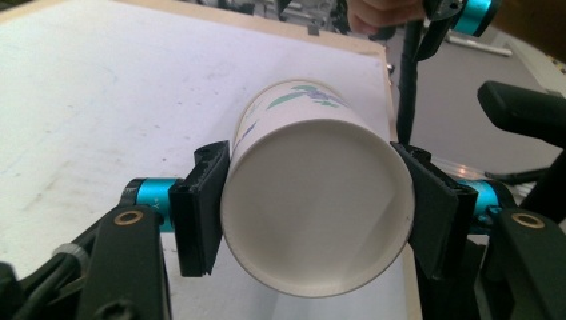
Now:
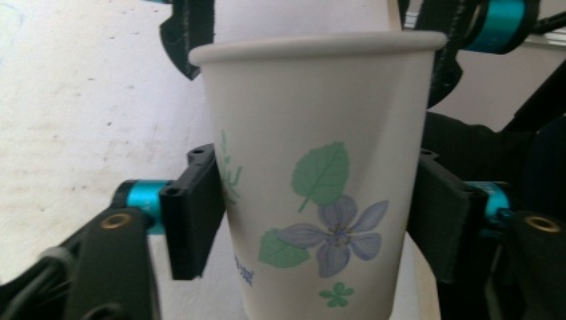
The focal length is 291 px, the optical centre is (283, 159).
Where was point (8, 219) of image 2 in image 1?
[61, 213]
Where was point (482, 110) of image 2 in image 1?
hidden
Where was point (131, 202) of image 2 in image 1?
on the gripper
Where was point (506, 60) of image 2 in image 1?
hidden
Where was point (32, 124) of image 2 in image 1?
[102, 148]
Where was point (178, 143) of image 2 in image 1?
hidden
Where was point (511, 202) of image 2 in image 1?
on the gripper
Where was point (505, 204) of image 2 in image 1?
on the gripper
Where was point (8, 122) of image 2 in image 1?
[84, 142]
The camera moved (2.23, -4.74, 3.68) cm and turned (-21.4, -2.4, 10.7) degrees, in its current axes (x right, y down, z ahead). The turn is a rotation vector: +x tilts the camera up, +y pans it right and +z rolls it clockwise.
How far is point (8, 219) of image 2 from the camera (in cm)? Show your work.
Same point in image 1: (61, 213)
Lens distortion: small
Corrected for the turn = (61, 213) rotated by (21.4, 2.4, -10.7) degrees = (88, 141)
Parallax in x = 88 - 8 = 80 px
Pixels from centre = 88 - 283 = -195 px
Depth = (focal length × move right - pixels from centre × move ahead) / parallax = (291 × 2.23 - (-195) × 3.68) / 80 = (648.93 - (-717.6)) / 80 = 1366.53 / 80 = 17.1 cm
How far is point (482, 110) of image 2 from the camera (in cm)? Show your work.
Same point in image 1: hidden, so can't triangulate
Estimated depth ≈ 90.0 cm
